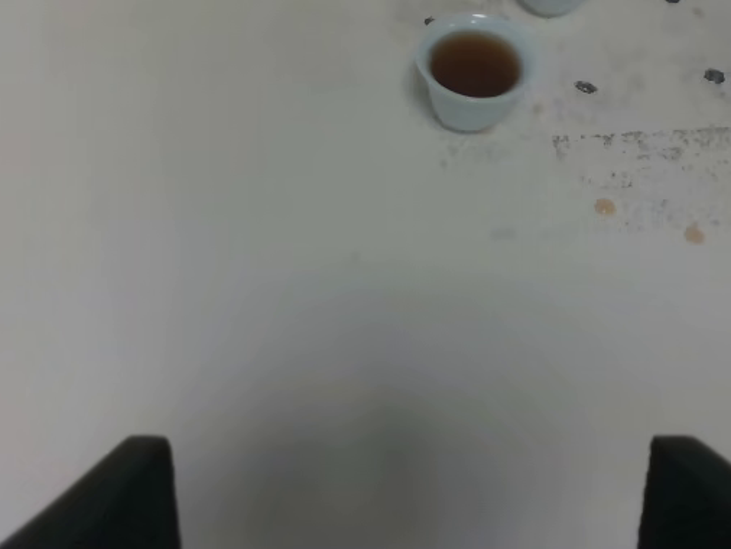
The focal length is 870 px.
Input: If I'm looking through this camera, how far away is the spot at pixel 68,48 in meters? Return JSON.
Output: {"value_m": 0.445}
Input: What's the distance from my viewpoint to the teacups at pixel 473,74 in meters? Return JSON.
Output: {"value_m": 0.413}
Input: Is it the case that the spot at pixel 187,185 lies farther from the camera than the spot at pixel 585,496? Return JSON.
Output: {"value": true}
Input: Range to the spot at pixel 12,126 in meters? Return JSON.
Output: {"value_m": 0.417}
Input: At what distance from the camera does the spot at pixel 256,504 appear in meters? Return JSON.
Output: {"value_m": 0.327}
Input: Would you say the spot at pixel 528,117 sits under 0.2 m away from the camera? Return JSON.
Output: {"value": false}
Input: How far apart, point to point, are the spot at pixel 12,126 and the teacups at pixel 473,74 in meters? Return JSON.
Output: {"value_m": 0.218}
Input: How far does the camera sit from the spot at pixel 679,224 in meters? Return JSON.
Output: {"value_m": 0.398}
